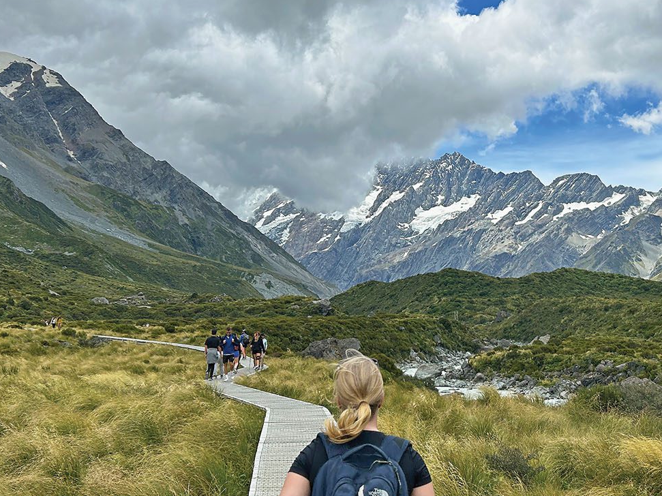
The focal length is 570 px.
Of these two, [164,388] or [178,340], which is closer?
[164,388]

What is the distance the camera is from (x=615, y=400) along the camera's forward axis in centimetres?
1964

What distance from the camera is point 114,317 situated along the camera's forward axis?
85582mm

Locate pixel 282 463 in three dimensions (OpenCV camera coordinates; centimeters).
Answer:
(-72, 373, 1021)

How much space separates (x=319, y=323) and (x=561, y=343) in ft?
82.1

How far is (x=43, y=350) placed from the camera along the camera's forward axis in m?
32.8

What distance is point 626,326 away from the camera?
67172 millimetres

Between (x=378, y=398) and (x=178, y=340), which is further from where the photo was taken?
(x=178, y=340)

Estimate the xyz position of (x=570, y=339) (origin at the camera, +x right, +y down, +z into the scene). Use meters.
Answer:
(23.64, 9.16, 52.69)

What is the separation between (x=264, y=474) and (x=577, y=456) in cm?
569

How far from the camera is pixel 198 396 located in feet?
54.4

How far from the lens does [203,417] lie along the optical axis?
42.1ft

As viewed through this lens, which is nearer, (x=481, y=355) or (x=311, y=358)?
(x=311, y=358)

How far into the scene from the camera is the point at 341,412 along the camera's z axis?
11.4 ft

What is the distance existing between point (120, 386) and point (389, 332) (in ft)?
146

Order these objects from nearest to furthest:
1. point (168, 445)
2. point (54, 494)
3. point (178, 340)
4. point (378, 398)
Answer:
point (378, 398) → point (54, 494) → point (168, 445) → point (178, 340)

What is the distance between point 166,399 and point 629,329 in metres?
65.1

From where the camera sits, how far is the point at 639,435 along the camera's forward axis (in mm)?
12471

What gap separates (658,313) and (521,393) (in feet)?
148

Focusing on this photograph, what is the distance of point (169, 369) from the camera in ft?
87.6

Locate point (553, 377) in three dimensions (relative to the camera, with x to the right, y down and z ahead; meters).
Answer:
(16.32, 9.54, 39.29)

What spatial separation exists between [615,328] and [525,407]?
5964 cm

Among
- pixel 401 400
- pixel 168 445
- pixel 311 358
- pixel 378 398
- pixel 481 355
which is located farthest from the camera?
pixel 481 355
